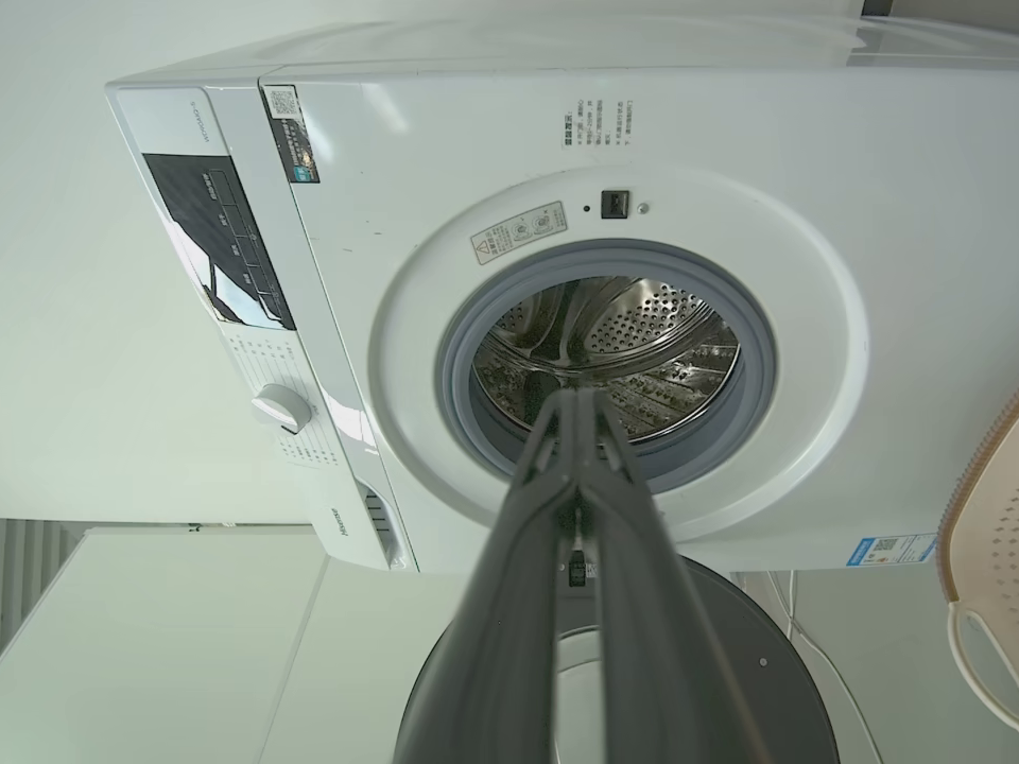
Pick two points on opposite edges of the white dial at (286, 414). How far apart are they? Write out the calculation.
Real size ~ 5.5 cm
Opposite edges: (261, 389), (301, 429)
Size in the image = sqrt((301 - 261)**2 + (429 - 389)**2) = 57 px
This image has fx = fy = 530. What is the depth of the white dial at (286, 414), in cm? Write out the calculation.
Distance from the camera = focal length * real size / size in the image = 530 * 5.5 / 57 = 51.1 cm
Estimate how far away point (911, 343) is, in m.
0.477
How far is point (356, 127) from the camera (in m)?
0.362
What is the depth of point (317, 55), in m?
0.383
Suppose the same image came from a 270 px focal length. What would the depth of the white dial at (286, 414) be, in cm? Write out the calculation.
Distance from the camera = focal length * real size / size in the image = 270 * 5.5 / 57 = 26.1 cm
